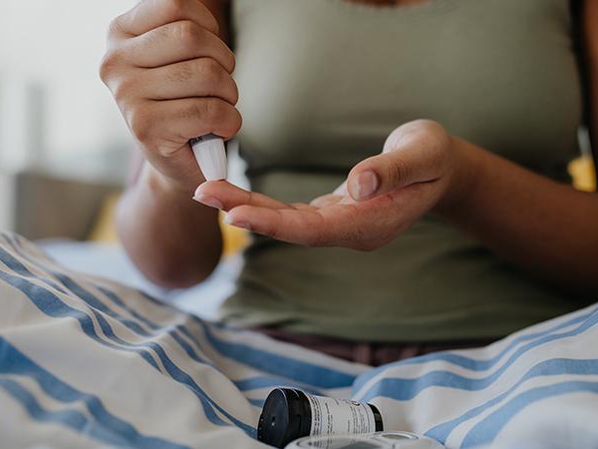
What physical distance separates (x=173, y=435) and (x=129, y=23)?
0.28 meters

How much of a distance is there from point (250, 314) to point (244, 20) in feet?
1.11

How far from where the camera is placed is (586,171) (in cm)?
148

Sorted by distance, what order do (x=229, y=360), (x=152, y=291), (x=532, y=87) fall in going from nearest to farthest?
(x=229, y=360)
(x=532, y=87)
(x=152, y=291)

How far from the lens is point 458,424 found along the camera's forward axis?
0.39 meters

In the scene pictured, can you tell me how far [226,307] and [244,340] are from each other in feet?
0.51

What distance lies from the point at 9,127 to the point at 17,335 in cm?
267

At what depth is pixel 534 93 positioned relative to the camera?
72cm

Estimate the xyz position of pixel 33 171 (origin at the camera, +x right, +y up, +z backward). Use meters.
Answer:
(-0.79, 0.16, -2.01)

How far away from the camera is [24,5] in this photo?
2762 mm

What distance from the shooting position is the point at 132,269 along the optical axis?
1354 millimetres

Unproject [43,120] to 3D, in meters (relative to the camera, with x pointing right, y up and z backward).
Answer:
(-1.03, 0.42, -2.75)

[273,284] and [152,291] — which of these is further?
[152,291]

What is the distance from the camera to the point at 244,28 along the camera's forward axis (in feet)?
2.61

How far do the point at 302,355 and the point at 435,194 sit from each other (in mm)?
167

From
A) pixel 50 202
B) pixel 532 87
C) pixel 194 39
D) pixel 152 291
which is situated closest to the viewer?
pixel 194 39

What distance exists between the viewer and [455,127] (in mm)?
731

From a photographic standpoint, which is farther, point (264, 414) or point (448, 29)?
point (448, 29)

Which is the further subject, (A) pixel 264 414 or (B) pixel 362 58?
(B) pixel 362 58

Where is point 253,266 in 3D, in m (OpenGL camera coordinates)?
(-0.05, -0.05, -0.76)

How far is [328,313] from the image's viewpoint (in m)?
0.69

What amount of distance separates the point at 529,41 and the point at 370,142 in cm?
19

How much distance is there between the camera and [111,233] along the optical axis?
6.88 feet
